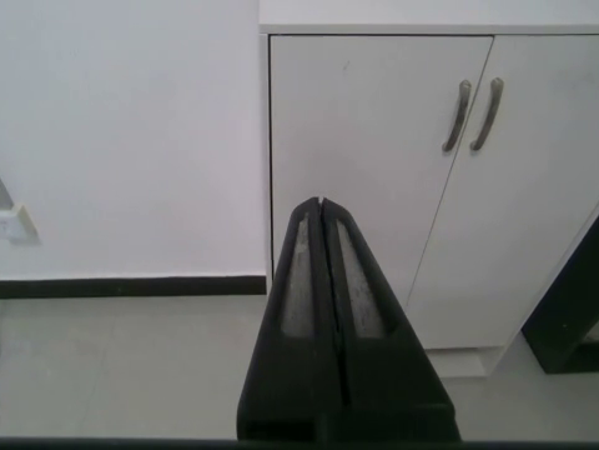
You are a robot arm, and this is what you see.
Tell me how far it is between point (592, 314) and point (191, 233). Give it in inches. ~35.4 inches
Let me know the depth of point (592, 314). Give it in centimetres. ~86.1 centimetres
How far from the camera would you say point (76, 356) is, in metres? ~0.993 metres
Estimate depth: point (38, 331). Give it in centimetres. ~103.4 centimetres
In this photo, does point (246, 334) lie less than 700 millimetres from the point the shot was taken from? no
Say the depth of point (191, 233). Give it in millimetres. ~993 millimetres
